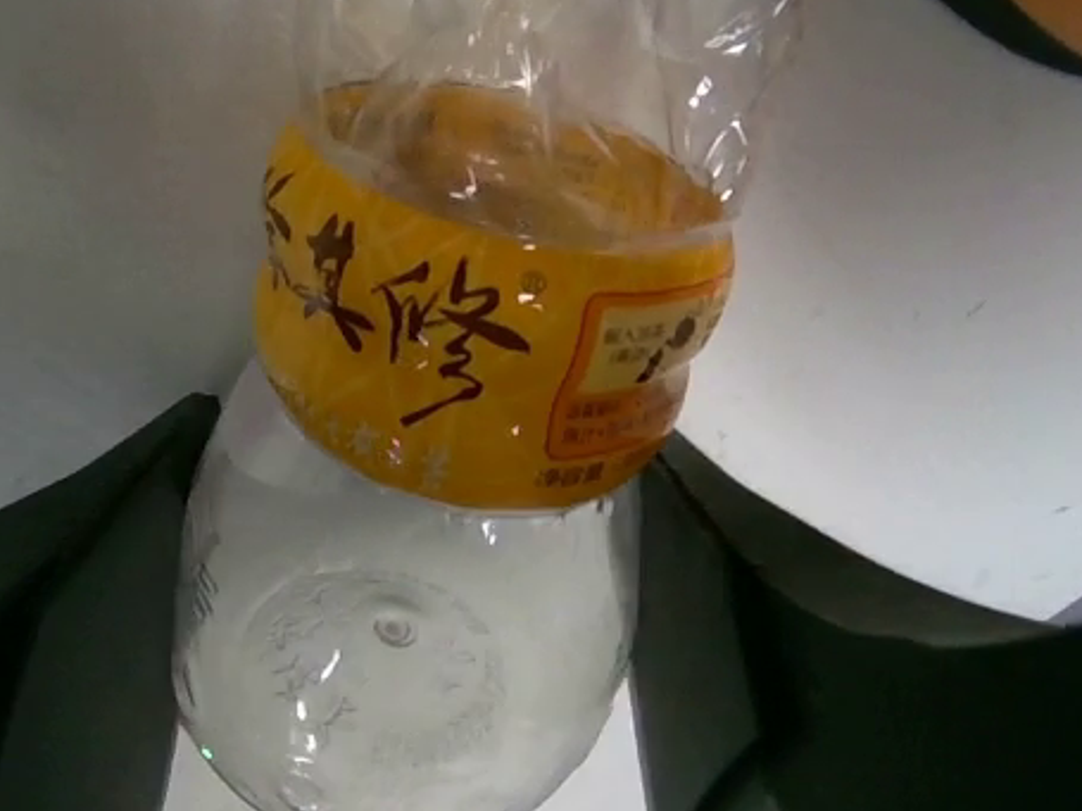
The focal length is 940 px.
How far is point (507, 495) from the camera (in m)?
0.090
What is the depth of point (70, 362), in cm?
13.7
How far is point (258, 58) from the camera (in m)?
0.119
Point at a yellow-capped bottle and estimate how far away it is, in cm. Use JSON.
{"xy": [548, 10], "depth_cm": 11.8}
